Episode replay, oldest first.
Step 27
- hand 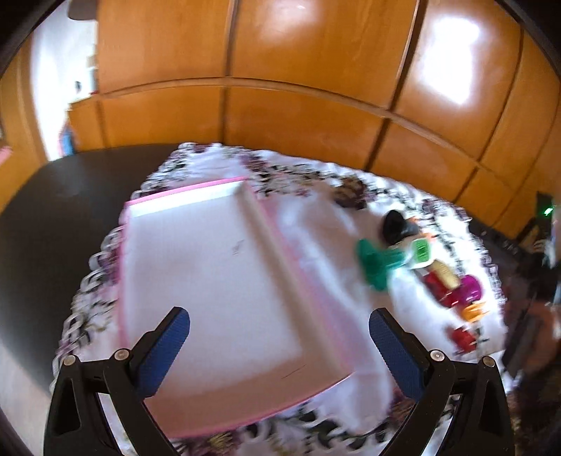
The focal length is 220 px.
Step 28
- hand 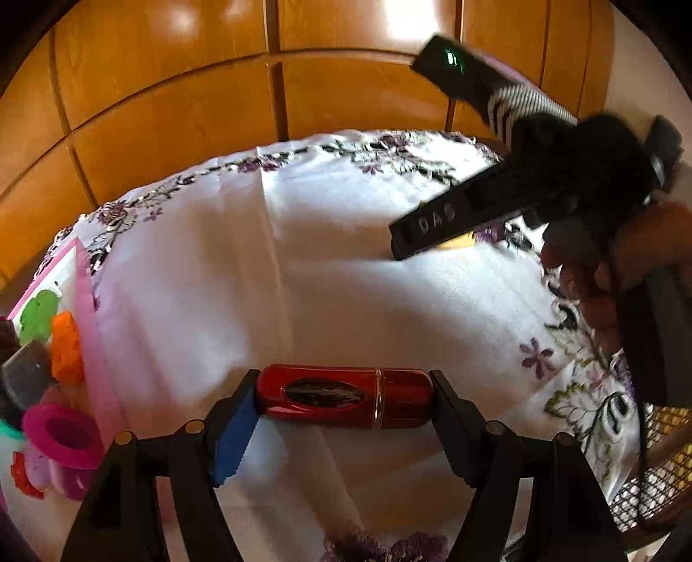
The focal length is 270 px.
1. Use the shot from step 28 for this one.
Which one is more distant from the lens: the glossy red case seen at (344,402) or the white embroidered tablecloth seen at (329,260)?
The white embroidered tablecloth
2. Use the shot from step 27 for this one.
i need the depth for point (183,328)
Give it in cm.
Approx. 9.8cm
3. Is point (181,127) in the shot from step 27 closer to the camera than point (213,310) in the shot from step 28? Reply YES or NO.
NO
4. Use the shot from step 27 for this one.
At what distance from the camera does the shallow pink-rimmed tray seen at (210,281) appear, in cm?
Approx. 23.4cm
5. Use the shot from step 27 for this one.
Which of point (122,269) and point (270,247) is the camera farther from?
Point (270,247)
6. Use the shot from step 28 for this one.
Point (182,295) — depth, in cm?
Approx. 16.2cm
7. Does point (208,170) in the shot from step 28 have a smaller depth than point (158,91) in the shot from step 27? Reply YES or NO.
YES
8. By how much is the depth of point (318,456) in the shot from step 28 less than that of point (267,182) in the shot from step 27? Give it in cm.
27.6cm
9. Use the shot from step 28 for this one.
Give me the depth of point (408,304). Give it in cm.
Approx. 16.5cm
